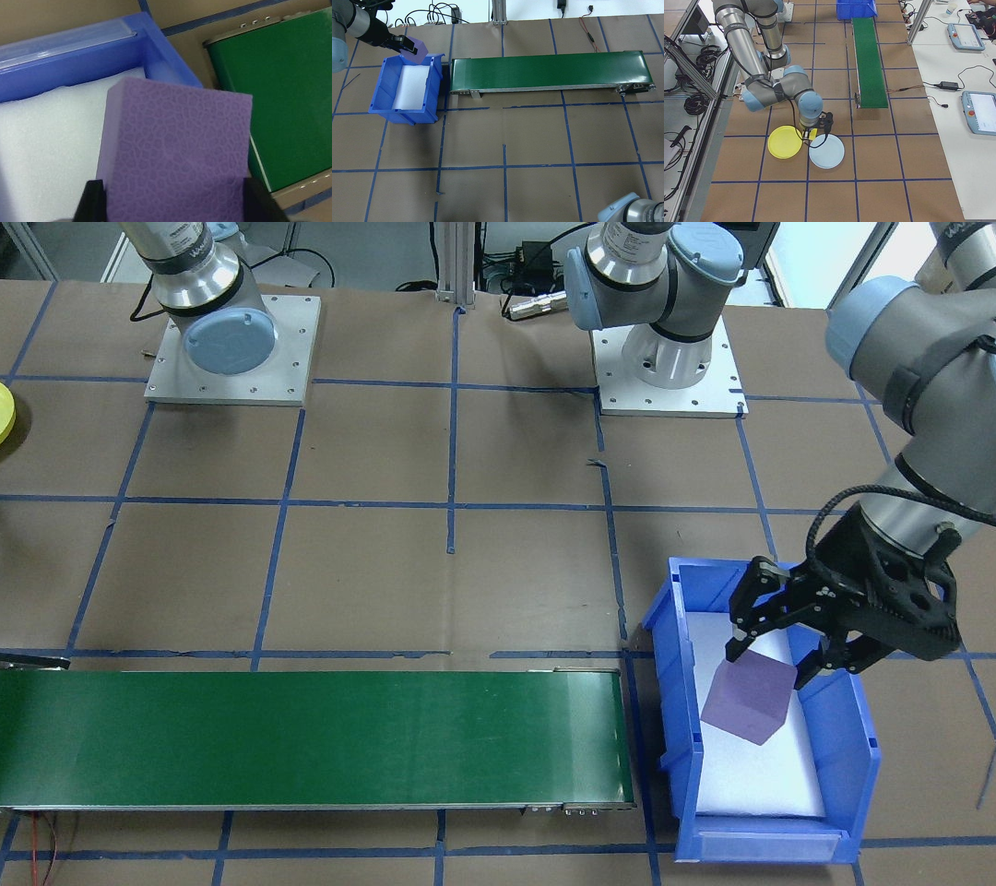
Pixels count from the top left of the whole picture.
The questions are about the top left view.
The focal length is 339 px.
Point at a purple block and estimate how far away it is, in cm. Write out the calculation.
Pixel: (177, 154)
Opposite edges: (101, 151), (248, 157)
Apparent span = √((248 − 101)² + (157 − 151)²) = 147 px
Real span ≈ 6.6 cm
Depth = focal length × real span / apparent span = 339 × 6.6 / 147 = 15.2 cm
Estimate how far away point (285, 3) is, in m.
0.43
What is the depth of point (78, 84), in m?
0.34
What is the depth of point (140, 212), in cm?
13.5
